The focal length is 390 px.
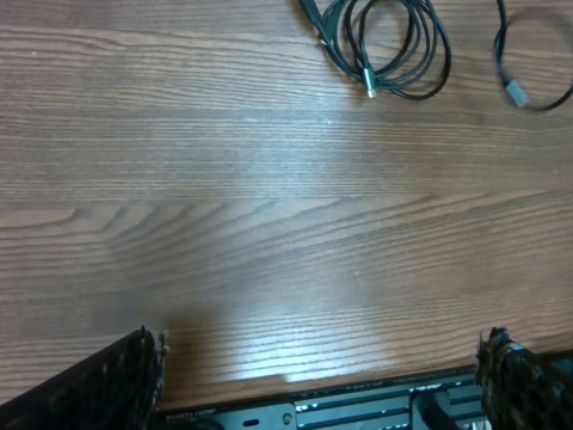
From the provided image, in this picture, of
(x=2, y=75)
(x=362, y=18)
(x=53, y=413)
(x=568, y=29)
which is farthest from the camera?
(x=568, y=29)

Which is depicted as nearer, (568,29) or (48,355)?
(48,355)

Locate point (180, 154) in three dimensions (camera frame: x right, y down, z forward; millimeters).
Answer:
(-100, -58, 383)

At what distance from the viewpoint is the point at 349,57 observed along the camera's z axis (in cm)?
39.7

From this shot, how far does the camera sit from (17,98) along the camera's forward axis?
1.190ft

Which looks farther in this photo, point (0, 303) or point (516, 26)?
point (516, 26)

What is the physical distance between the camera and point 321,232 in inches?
16.00

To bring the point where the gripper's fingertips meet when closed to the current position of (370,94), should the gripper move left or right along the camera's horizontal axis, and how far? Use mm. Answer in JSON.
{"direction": "right", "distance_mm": 79}

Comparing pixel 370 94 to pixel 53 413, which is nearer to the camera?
pixel 53 413

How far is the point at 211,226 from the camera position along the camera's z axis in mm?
392

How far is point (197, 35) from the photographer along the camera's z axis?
14.87 inches

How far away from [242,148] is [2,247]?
9.09 inches

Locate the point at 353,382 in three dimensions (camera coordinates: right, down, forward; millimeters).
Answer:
(75, 185, 421)

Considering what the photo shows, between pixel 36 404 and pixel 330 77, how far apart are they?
38.3 centimetres

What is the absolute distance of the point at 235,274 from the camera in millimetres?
398

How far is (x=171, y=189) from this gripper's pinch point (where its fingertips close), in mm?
318

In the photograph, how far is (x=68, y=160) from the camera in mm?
371

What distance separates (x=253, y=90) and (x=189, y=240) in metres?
0.161

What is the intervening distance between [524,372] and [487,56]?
1.446 ft

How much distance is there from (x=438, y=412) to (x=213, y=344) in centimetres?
25.0

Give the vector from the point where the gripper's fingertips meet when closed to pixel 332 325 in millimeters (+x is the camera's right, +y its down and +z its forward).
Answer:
(42, 85, 320)

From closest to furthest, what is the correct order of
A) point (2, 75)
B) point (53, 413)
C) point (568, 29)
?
point (53, 413)
point (2, 75)
point (568, 29)

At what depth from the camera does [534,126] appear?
43.0cm

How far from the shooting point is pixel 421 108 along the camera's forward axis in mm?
411

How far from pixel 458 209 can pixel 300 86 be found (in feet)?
0.730

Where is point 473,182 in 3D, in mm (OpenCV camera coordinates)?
(214, -38, 425)

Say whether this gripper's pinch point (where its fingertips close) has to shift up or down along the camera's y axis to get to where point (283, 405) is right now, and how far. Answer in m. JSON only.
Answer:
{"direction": "down", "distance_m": 0.157}
